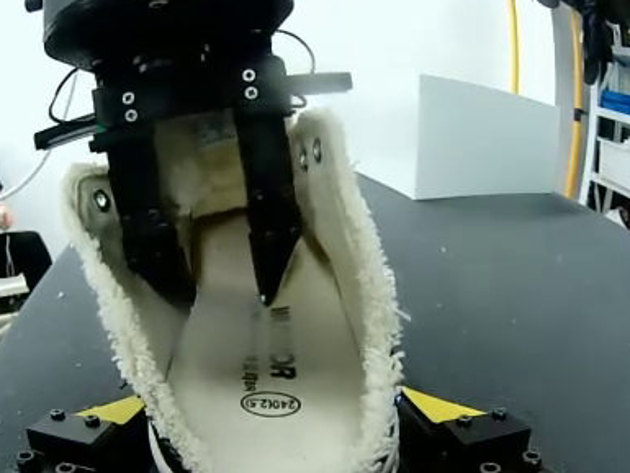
Query: Who's closer to the camera, the spot at <542, 321> or the spot at <254, 120>?
(A) the spot at <254, 120> (B) the spot at <542, 321>
Result: (A) the spot at <254, 120>
Query: please estimate depth for the spot at <84, 398>
(A) 0.16 m (B) 0.08 m (C) 0.11 m (D) 0.06 m
Result: (C) 0.11 m
Query: Estimate the distance from the camera to the spot at <251, 67>.
(A) 0.12 m (B) 0.24 m
Result: (A) 0.12 m
Query: Tell me how far into the scene the spot at <236, 77> sits, measured from the camera.
(A) 0.41 m (B) 0.22 m (C) 0.75 m (D) 0.12 m
Result: (D) 0.12 m
Query: Tell me the distance between the camera and the spot at <403, 372>.
(A) 0.14 m (B) 0.22 m
Result: (A) 0.14 m
Query: What distance is the spot at <545, 382> from the camera at?
(A) 0.13 m (B) 0.25 m (C) 0.03 m (D) 0.06 m
Result: (A) 0.13 m
Query: Between the spot at <251, 67> and the spot at <545, 382>, how far is it?
(A) 0.19 m (B) 0.12 m
Result: (A) 0.19 m
